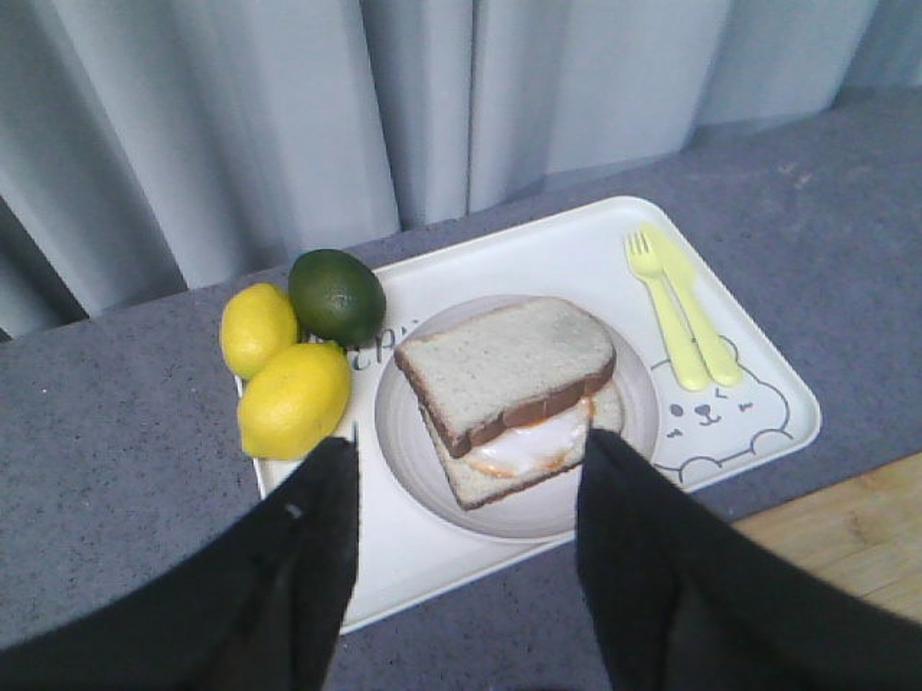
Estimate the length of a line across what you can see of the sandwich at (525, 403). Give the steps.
Actual span ≈ 12.9 cm
Edge pixels: (487, 312), (555, 474)
Span in the image = √((555 - 487)² + (474 - 312)²) = 176 px
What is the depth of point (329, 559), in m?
0.10
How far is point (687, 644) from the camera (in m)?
0.07
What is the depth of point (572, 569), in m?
0.44
